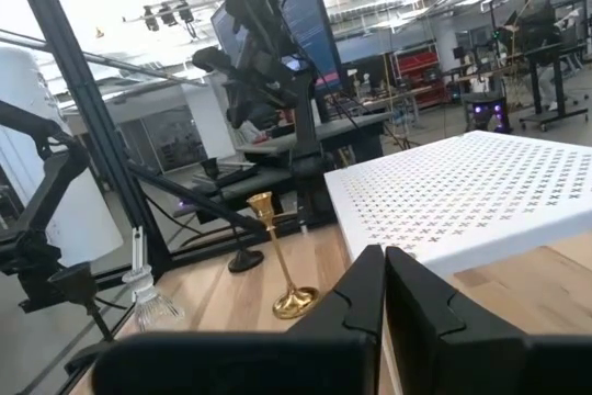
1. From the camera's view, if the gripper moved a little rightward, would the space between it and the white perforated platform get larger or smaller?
smaller
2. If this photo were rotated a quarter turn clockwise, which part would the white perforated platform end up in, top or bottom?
bottom
